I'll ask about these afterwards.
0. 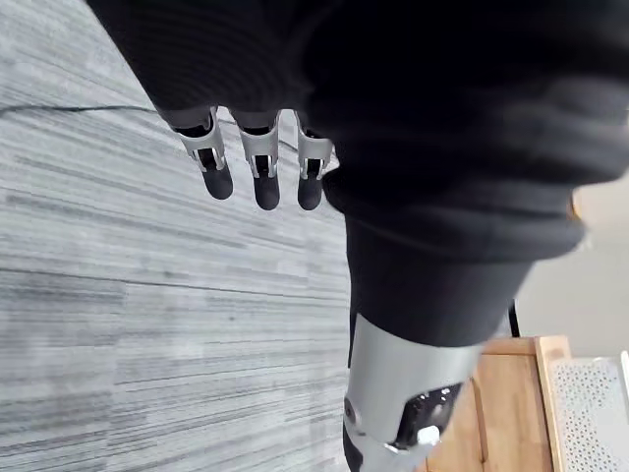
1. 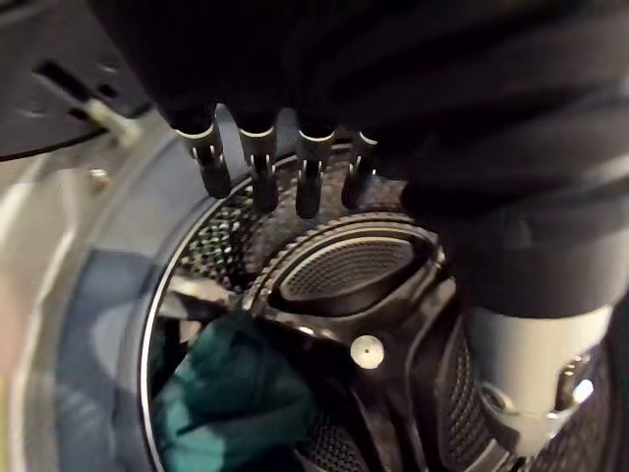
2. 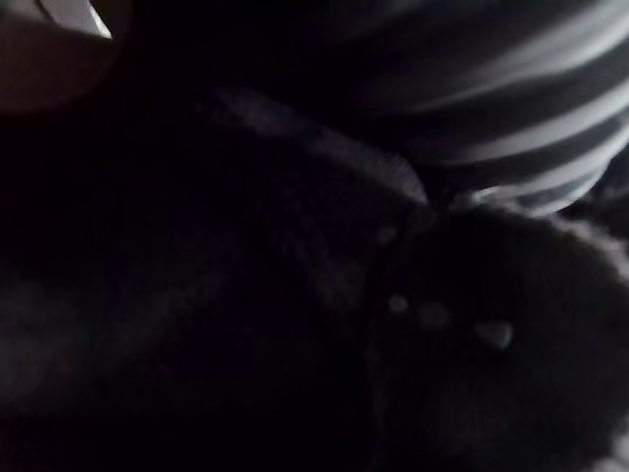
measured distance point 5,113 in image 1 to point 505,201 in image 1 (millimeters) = 242
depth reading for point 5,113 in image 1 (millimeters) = 160
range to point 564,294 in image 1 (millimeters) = 74
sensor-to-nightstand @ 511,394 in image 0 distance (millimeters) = 802
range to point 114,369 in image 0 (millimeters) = 480
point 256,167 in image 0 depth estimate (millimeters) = 173
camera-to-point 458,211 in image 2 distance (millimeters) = 94
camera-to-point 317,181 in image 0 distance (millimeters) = 168
